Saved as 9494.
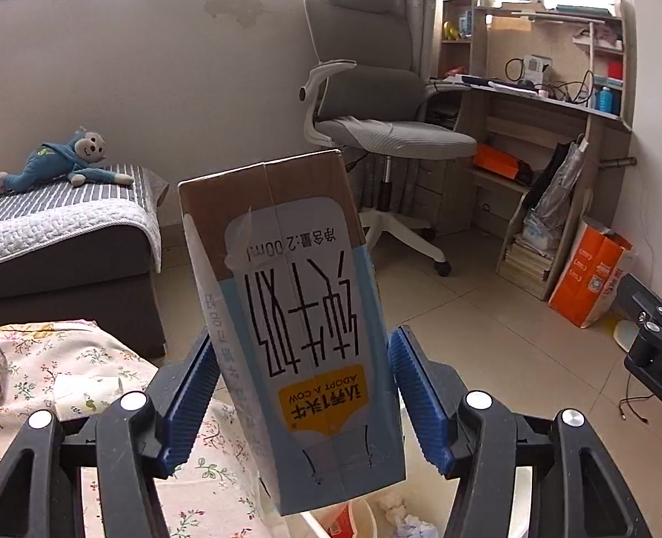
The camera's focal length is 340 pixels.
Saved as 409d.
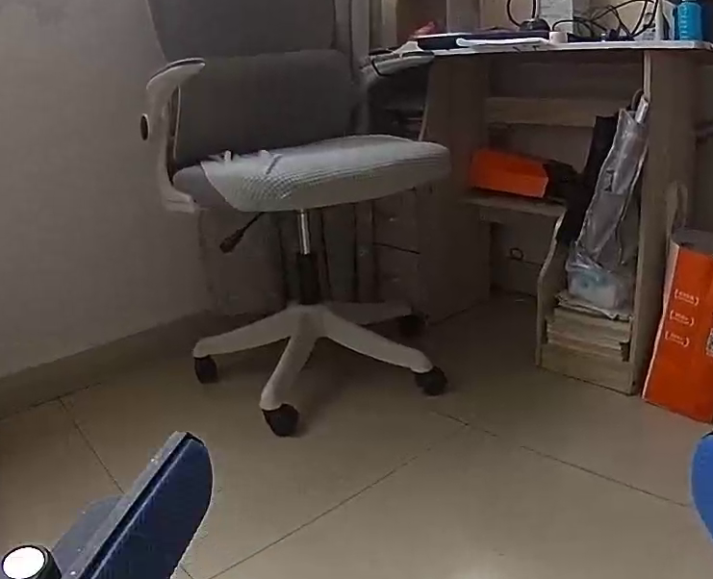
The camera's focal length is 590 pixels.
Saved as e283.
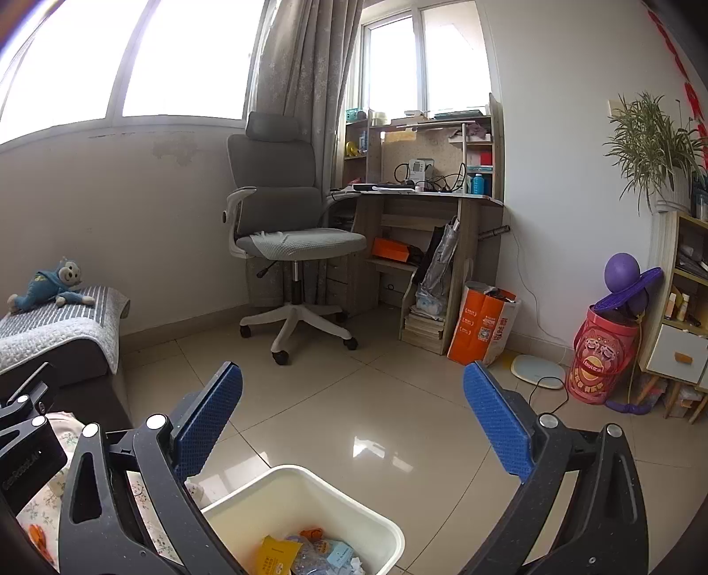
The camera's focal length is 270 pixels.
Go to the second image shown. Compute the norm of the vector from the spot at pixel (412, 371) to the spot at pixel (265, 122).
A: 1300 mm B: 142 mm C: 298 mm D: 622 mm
D

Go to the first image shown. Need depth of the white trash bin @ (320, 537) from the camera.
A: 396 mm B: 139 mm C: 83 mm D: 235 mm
D

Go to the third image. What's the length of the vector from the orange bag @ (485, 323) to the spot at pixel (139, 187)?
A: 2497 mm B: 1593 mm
B

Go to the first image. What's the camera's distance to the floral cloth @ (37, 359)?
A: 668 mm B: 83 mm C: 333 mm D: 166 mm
C

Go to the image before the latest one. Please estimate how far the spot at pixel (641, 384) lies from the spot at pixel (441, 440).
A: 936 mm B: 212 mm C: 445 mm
C

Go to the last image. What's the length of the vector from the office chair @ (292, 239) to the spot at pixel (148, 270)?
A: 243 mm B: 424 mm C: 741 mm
C

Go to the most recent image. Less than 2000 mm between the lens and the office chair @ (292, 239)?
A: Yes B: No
A

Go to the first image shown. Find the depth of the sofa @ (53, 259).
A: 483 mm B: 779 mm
A

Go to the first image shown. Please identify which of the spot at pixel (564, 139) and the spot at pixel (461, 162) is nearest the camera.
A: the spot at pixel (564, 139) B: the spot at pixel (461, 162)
A

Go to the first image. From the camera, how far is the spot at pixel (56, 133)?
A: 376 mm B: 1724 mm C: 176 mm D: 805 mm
D

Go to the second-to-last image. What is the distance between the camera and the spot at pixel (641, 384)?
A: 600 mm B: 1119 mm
B

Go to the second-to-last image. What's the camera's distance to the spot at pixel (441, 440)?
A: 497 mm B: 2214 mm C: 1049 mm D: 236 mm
C

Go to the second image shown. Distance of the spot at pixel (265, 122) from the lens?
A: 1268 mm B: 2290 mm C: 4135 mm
A

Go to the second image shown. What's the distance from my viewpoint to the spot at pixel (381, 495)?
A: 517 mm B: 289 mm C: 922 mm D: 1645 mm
C

